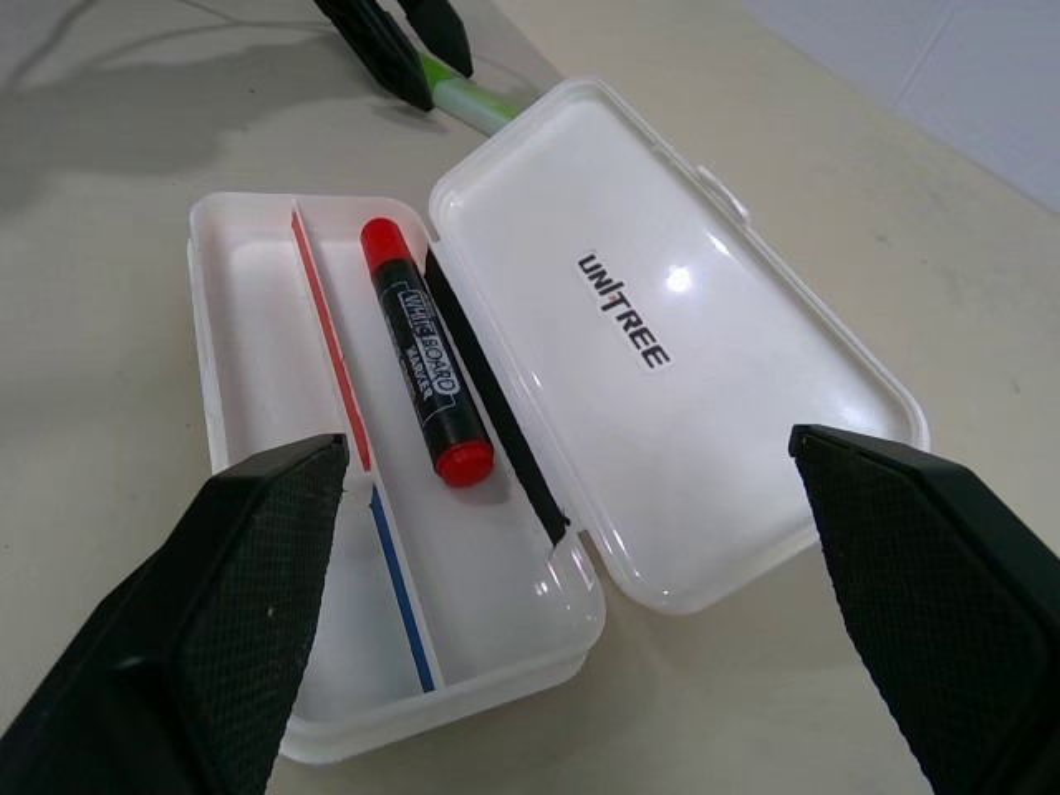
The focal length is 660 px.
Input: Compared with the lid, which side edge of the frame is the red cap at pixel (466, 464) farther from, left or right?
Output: right
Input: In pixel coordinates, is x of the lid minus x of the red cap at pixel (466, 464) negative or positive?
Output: positive
